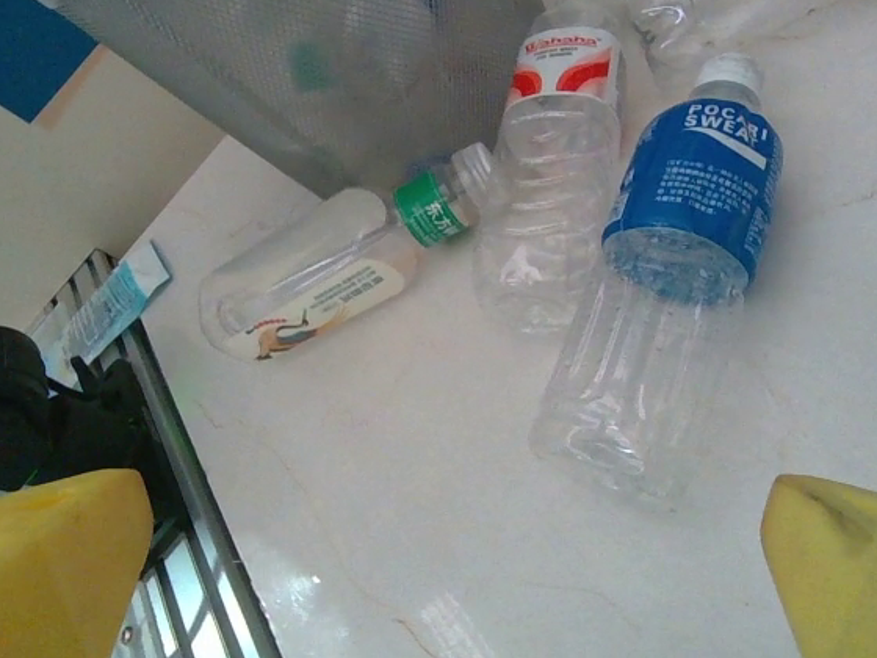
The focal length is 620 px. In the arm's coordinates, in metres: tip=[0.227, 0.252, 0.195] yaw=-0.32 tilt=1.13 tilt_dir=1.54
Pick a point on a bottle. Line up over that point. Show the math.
Bottle: pixel (644, 357)
Where the gripper would land: (707, 613)
Error right in the picture ≈ -0.004 m
Error up in the picture ≈ 0.100 m
Picture right, in the arm's axes = (cos(yaw), sin(yaw)) = (cos(-0.32), sin(-0.32)) = (0.949, -0.315)
Picture up, in the arm's axes = (-sin(yaw), cos(yaw)) = (0.315, 0.949)
Move = error right · picture right + error up · picture up = -0.004 · (0.949, -0.315) + 0.100 · (0.315, 0.949) = (0.028, 0.096) m
Target = tip + move = (0.227, 0.252) + (0.028, 0.096) = (0.255, 0.348) m
Distance to move = √(0.028² + 0.096²) = 0.100 m
Lined up before moving (within 0.02 m)? 0.100 ≥ 0.02, so no
